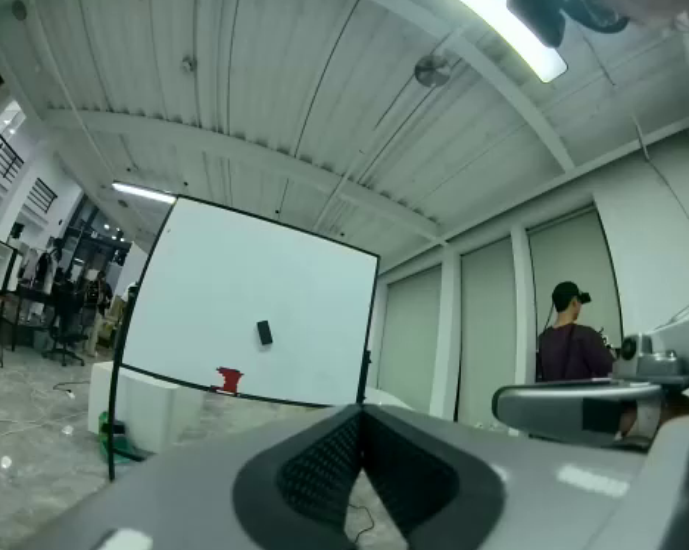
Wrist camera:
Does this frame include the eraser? Yep.
